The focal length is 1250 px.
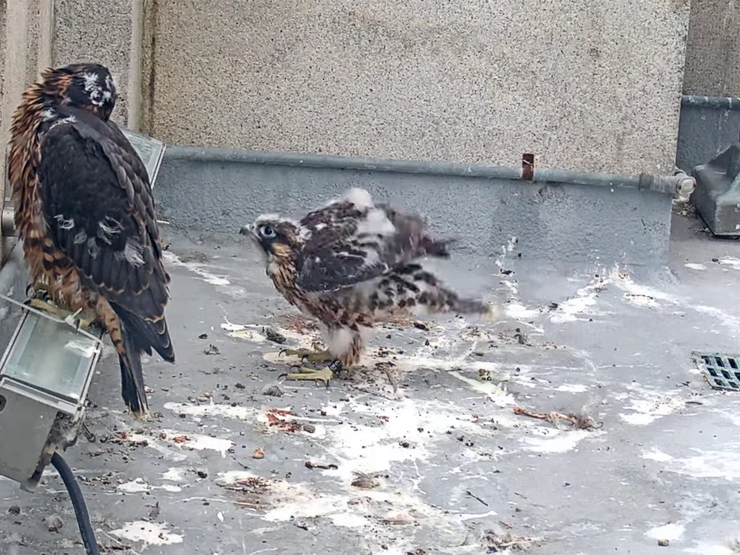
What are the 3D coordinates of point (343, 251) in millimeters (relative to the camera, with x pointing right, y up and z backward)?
(-101, 100, -4773)

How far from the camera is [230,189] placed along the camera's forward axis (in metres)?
6.70

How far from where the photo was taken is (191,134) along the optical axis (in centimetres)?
664

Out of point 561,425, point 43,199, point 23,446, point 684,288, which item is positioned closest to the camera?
point 23,446

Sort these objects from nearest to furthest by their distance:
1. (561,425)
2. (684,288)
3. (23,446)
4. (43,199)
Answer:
(23,446), (43,199), (561,425), (684,288)

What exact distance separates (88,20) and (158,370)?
2083mm

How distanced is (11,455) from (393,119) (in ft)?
13.0

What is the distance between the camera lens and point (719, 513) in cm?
389

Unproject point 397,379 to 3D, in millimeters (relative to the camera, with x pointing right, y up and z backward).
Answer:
(108, -400, -4904)

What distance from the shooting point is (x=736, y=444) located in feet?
14.7

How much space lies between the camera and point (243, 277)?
6.15 meters

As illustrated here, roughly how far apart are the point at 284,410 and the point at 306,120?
2474 mm

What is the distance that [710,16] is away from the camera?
27.3 feet

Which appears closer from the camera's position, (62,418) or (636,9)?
(62,418)

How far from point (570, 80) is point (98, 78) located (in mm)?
3293

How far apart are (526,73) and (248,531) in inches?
147

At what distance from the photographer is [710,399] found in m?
4.92

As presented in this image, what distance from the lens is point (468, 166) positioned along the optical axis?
21.8 ft

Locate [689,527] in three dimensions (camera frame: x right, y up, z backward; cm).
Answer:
(97, -76, -378)

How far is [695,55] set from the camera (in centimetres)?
841

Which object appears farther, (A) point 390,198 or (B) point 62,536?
(A) point 390,198

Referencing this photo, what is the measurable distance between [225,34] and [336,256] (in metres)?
2.25

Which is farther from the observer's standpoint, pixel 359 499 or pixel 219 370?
pixel 219 370
